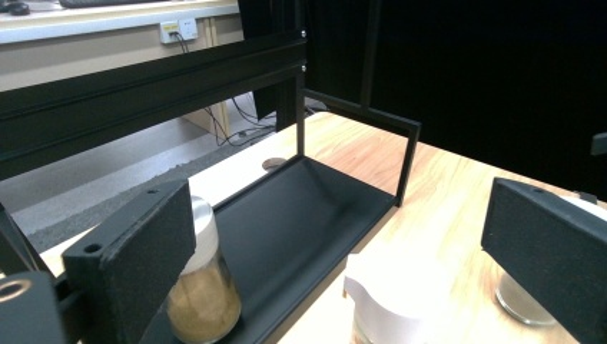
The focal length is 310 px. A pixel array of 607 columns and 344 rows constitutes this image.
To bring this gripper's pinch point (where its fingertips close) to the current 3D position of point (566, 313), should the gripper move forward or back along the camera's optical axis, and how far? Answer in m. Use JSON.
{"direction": "back", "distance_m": 0.043}

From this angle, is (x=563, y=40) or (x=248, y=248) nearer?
(x=248, y=248)

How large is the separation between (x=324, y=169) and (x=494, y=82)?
1.459 ft

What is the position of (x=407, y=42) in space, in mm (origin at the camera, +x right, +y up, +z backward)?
(265, 334, -793)

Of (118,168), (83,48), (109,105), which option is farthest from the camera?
(118,168)

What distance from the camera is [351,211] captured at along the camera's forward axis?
1.501 ft

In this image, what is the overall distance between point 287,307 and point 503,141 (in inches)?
25.01

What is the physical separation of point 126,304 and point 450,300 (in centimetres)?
36.5

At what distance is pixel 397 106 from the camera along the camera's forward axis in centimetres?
87.8

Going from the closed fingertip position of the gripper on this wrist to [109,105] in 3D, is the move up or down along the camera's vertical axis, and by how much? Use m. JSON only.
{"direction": "up", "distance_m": 0.065}

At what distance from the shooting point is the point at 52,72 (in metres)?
1.178

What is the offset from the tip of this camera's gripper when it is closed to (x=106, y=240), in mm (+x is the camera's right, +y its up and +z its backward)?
(-49, -6, 51)

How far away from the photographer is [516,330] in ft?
1.045

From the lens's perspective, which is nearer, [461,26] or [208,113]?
[461,26]

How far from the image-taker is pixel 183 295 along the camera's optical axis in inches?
10.14

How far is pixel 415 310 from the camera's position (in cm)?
19.6

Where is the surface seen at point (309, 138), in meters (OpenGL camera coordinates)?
(0.013, 0.073, -0.661)

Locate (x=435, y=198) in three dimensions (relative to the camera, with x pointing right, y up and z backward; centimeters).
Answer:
(21.1, -4.1, -49.5)

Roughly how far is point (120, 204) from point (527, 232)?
1704mm

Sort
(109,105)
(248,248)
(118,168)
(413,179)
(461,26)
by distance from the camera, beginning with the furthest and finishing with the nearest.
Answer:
(118,168), (461,26), (413,179), (248,248), (109,105)

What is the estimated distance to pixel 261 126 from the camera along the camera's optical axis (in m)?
2.144

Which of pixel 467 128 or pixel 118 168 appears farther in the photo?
pixel 118 168

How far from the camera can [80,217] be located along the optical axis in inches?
55.92

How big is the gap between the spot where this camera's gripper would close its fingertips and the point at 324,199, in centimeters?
37.0

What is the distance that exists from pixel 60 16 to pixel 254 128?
1166 millimetres

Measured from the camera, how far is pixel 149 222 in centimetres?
7.1

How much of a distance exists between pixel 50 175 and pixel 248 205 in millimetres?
1778
